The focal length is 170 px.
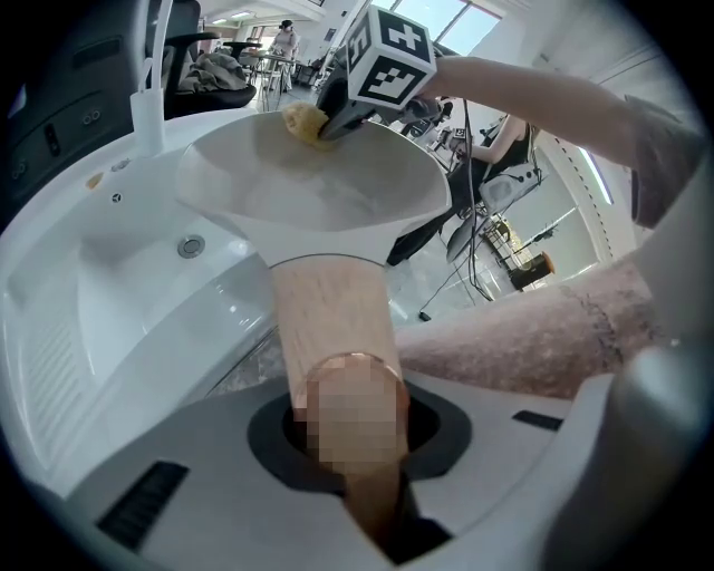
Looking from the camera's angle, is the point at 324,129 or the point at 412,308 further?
the point at 412,308

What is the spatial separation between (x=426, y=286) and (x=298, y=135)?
5.335 feet

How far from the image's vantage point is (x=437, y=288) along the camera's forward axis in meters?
1.669

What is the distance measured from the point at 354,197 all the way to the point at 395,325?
110.3 cm

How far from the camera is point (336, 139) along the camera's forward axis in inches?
8.93

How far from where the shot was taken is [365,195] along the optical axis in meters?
0.237

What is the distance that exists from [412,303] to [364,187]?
1.281m

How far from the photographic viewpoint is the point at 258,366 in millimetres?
710

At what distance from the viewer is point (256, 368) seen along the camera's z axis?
2.297 ft

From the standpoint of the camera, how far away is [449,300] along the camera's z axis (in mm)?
1677

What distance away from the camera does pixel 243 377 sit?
25.76 inches

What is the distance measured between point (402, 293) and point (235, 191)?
4.419ft

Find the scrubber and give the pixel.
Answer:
(304,118)

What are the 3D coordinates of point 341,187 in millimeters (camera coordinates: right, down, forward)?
(-23, -150, 240)

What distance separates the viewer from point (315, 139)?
216 mm

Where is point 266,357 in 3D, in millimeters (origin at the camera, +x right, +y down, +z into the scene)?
(-454, 368, 746)
